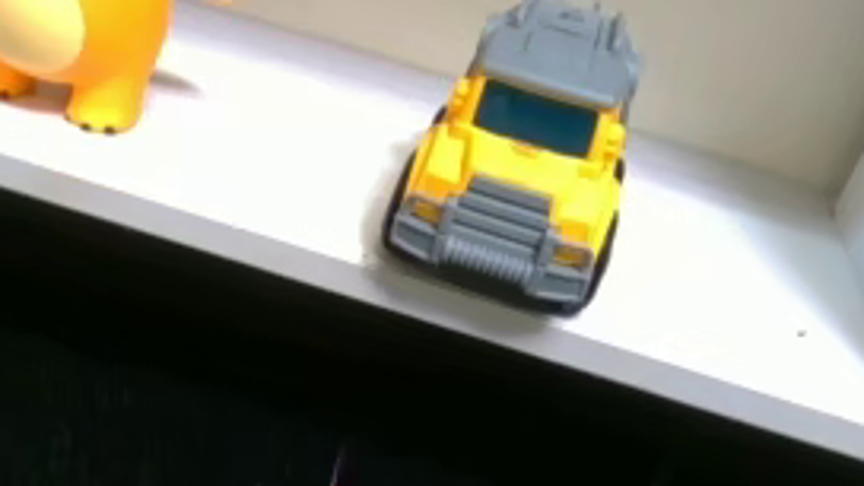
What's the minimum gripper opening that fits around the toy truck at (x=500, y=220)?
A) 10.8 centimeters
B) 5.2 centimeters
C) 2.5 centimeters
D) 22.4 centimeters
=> B
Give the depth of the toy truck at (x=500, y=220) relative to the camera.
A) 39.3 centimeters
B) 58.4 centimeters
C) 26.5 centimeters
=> C
